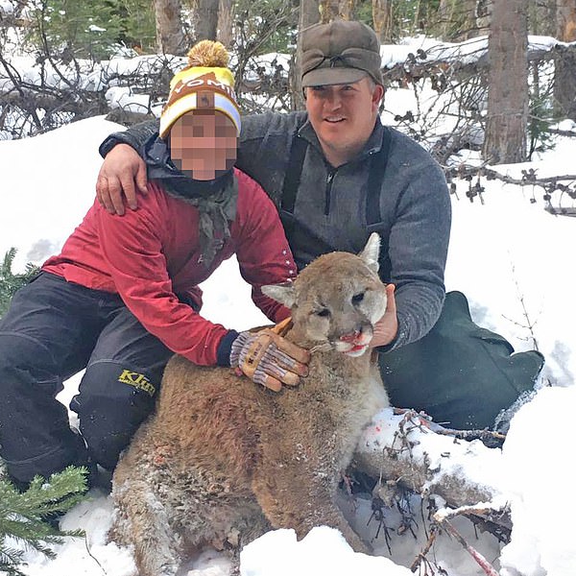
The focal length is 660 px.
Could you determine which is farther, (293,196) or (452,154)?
(452,154)

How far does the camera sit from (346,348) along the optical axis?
3115 millimetres

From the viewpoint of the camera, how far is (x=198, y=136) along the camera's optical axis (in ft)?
10.8

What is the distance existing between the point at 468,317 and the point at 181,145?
1987mm

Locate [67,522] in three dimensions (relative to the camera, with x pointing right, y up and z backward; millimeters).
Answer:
(-1124, -1198, -3377)

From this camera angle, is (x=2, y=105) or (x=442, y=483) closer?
(x=442, y=483)

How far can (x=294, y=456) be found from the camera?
10.2 ft

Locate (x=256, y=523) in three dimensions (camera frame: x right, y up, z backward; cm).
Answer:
(-16, -118, -330)

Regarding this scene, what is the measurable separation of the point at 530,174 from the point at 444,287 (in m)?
3.66

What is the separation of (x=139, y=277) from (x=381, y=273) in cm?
142

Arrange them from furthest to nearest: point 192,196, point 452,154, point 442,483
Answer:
1. point 452,154
2. point 192,196
3. point 442,483

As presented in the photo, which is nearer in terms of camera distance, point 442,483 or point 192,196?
point 442,483

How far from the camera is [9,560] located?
290 cm

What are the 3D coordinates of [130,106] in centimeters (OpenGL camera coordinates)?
(-213, 246, -894)

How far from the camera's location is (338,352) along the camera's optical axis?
10.9 ft

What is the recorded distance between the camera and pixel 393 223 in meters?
3.71

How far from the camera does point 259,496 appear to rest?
3.13 metres

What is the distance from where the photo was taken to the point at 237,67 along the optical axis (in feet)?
30.0

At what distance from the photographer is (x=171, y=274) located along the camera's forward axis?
367 cm

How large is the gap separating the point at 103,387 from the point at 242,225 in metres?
1.15

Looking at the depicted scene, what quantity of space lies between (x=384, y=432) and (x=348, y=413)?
0.65 feet

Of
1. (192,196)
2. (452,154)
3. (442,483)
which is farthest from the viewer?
(452,154)

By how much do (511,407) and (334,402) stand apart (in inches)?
41.2
